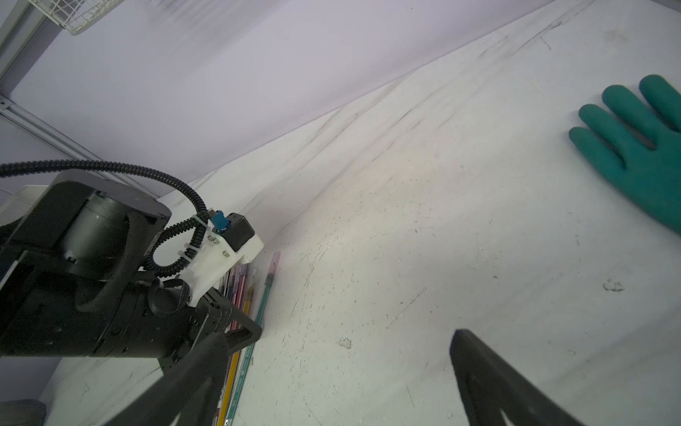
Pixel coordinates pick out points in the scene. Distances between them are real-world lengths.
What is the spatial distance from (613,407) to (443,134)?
28.7 cm

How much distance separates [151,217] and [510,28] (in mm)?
550

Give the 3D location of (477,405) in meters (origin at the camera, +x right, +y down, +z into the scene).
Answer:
(0.048, 0.062, 0.081)

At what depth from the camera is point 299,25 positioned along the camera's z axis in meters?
0.441

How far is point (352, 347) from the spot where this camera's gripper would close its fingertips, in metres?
0.170

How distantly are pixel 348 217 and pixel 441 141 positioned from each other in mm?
162

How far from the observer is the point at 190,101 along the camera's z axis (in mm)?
554

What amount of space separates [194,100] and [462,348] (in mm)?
658

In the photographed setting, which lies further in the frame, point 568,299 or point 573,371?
point 568,299

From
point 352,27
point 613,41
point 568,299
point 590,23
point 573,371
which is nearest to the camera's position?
point 573,371

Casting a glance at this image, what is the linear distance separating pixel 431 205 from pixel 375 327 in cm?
14.6

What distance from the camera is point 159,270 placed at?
0.712ft

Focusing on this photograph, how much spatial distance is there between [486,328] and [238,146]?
0.641 m

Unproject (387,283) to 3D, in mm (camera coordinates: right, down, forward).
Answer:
(56, 78, 262)

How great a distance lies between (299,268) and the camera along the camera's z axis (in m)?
0.332

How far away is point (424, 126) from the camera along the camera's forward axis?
14.37 inches

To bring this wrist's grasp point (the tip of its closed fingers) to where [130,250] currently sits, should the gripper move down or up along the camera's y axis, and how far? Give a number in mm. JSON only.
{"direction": "up", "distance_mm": 22}

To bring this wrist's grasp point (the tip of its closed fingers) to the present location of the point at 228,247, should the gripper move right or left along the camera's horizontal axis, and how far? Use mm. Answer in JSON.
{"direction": "left", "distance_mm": 112}

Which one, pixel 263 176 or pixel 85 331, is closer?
pixel 85 331

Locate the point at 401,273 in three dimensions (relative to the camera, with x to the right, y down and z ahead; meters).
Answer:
(0.072, 0.066, 0.261)

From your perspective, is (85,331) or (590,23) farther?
(590,23)

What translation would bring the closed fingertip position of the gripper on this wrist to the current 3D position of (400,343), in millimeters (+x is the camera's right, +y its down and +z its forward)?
(60, 69, 130)

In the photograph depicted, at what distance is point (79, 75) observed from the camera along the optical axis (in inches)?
20.38

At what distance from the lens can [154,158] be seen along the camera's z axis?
2.237 ft

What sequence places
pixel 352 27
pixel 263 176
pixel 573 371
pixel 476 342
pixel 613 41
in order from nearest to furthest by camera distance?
pixel 476 342
pixel 573 371
pixel 613 41
pixel 352 27
pixel 263 176

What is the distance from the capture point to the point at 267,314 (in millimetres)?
317

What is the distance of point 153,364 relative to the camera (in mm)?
371
